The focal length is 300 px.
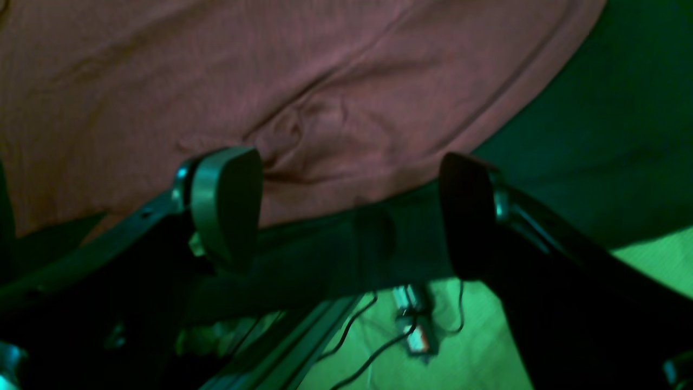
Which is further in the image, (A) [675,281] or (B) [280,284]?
(A) [675,281]

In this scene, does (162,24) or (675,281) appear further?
(675,281)

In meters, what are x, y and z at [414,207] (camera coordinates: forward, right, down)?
(0.194, 0.044, 0.008)

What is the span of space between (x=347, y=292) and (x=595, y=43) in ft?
0.692

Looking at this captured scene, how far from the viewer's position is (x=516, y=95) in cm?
16.7

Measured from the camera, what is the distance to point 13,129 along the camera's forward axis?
34.6cm

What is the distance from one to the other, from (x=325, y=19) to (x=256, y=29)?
0.056 meters

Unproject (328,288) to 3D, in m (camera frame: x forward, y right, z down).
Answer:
(0.225, -0.014, 0.071)

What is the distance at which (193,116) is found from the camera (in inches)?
9.79

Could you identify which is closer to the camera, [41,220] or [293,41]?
[293,41]

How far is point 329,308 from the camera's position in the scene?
45.2cm

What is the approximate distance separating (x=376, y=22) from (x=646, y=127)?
0.160 meters

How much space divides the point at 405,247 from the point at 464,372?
3.104 feet

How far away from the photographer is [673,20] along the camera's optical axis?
0.468 feet

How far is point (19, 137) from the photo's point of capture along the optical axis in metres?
0.342

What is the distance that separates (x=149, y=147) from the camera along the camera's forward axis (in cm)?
27.0

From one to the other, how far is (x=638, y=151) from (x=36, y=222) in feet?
1.855

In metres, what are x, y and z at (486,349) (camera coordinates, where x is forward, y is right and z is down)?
(0.888, 0.421, 0.464)

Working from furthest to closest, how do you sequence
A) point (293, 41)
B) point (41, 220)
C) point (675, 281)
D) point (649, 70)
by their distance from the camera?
point (675, 281) > point (41, 220) > point (293, 41) > point (649, 70)

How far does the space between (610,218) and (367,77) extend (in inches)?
6.38

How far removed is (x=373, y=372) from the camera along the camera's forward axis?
3.358ft

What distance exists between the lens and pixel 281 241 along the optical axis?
0.232 metres

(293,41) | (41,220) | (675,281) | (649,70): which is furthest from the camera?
(675,281)
